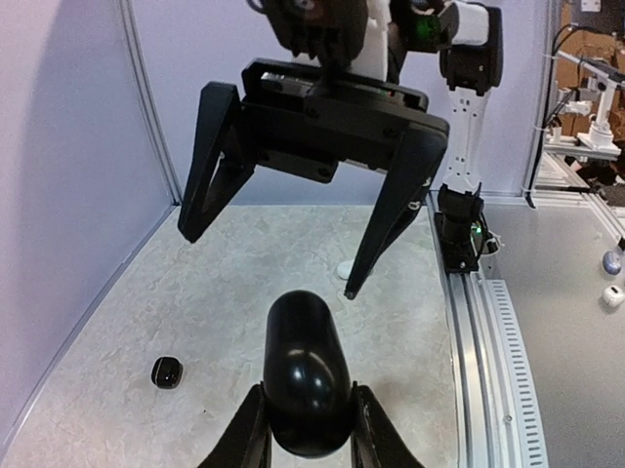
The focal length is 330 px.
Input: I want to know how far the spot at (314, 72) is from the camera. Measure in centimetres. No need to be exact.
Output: 16 centimetres
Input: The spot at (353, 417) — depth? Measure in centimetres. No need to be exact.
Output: 8 centimetres
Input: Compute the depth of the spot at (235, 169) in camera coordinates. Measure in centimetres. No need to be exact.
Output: 19 centimetres
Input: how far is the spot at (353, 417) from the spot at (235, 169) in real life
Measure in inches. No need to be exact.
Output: 6 inches
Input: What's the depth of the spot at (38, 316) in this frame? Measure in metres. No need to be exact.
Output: 0.49 metres
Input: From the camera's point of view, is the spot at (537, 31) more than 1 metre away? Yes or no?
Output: no
